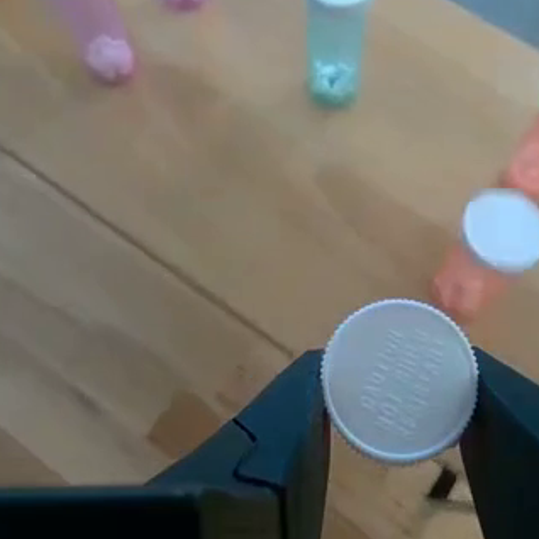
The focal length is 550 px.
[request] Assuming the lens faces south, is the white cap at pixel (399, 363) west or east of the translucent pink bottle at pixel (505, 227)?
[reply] East
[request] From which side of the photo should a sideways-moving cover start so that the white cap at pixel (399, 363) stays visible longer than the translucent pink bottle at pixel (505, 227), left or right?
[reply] Right
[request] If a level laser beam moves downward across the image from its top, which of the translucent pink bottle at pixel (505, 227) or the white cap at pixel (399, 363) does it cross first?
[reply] The translucent pink bottle
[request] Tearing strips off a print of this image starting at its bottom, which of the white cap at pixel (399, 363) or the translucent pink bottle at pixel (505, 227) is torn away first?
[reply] The white cap
